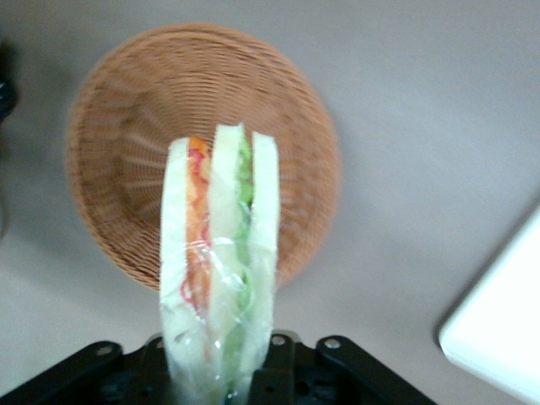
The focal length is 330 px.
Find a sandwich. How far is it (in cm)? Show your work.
Pixel: (221, 253)
Opposite edges: (161, 263), (275, 265)
Size in pixels = √((275 − 161)² + (265 − 263)²) = 114 px
Real size ≈ 3.6 cm
Distance from the camera = focal length × real size ÷ size in pixels = 330 × 3.6 ÷ 114 = 10.4 cm
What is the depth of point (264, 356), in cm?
10.3
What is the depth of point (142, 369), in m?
0.095
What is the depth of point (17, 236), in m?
0.452
